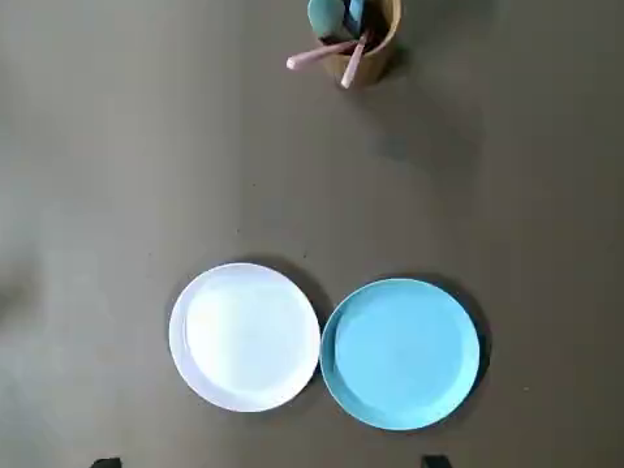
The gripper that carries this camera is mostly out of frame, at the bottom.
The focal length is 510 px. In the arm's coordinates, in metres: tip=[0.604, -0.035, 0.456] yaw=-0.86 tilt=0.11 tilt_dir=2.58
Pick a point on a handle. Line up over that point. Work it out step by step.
Handle: pixel (304, 59)
Going straight down, the gripper lands at: (339, 273)
Gap right in the image ≈ -0.020 m
Gap up in the image ≈ 0.189 m
Image right, in the arm's axes = (cos(yaw), sin(yaw)) = (cos(-0.86), sin(-0.86)) = (0.652, -0.758)
Image up, in the arm's axes = (-sin(yaw), cos(yaw)) = (0.758, 0.652)
Move = gap right × image right + gap up × image up = -0.020 × (0.652, -0.758) + 0.189 × (0.758, 0.652) = (0.130, 0.138) m
New position = tip + move = (0.604, -0.035) + (0.130, 0.138) = (0.734, 0.103) m
Length of the move = √(0.130² + 0.138²) = 0.190 m
Lined up already (within 0.02 m)? 0.190 ≥ 0.02, so no
